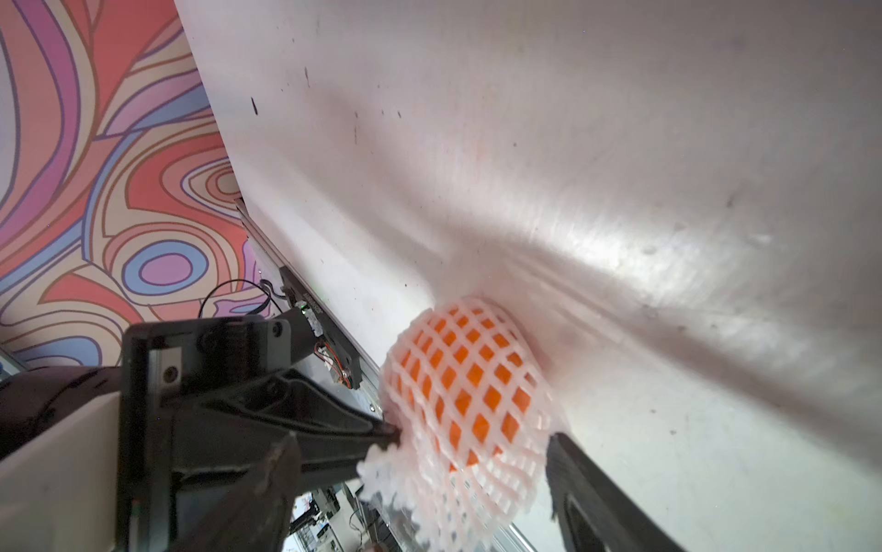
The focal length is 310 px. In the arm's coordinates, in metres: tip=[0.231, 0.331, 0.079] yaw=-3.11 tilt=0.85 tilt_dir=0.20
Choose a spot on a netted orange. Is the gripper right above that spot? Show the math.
Netted orange: at (467, 382)
Going straight down, the gripper lands at: (516, 369)
Offset right in the picture: about -0.010 m
Offset up in the picture: about -0.005 m
Picture right, in the arm's axes = (cos(yaw), sin(yaw)) = (cos(-3.11), sin(-3.11)) = (-1.000, -0.032)
Picture up, in the arm's axes = (-sin(yaw), cos(yaw)) = (0.032, -1.000)
Move = offset right * picture right + offset up * picture up = -0.010 * (-1.000, -0.032) + (-0.005) * (0.032, -1.000) = (0.010, 0.005) m
Target = tip + move = (0.231, 0.331) + (0.010, 0.005) = (0.241, 0.336) m
Length of the move = sqrt(0.010^2 + 0.005^2) = 0.011 m
Lined up (within 0.02 m)? 0.011 < 0.02, so yes
